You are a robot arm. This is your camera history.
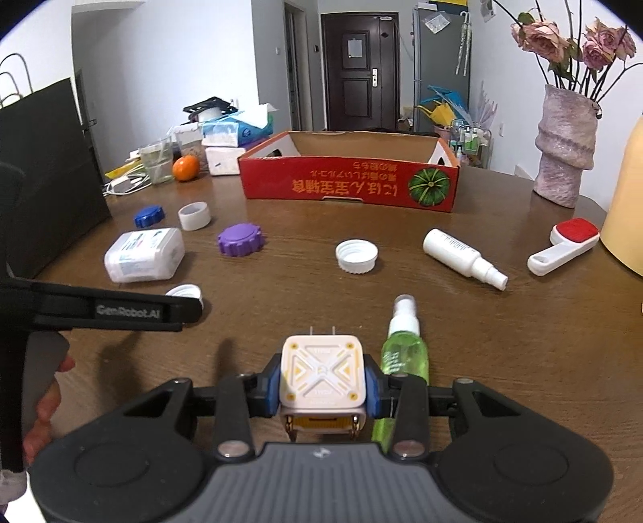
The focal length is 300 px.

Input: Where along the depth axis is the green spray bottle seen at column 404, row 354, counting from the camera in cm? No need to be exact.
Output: 18 centimetres
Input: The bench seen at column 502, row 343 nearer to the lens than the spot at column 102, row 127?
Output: yep
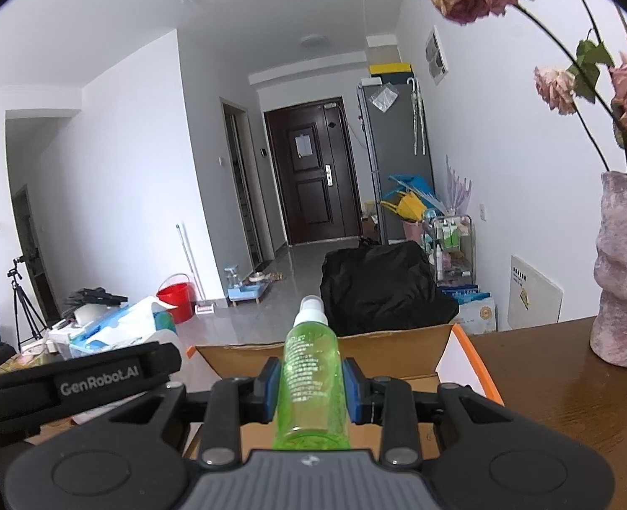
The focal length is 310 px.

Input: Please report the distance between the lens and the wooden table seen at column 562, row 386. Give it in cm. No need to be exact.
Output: 25 centimetres
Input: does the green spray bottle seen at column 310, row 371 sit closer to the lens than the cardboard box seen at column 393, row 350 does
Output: yep
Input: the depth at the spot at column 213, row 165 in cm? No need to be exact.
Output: 287 centimetres
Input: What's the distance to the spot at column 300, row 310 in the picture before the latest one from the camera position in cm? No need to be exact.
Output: 26 centimetres
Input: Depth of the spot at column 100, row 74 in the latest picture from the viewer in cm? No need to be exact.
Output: 233 centimetres
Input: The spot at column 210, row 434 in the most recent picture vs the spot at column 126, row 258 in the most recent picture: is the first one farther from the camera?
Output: nope
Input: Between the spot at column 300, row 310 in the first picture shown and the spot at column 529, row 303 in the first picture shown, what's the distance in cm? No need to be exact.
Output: 23 centimetres
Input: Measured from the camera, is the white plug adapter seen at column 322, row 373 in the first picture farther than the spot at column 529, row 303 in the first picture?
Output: nope
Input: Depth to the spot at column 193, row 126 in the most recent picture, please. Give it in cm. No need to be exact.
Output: 250 centimetres
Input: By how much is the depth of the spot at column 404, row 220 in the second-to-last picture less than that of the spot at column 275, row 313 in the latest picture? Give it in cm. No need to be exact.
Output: 213 centimetres
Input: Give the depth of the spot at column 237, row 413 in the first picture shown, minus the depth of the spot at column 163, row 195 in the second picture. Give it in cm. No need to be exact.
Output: -251 centimetres
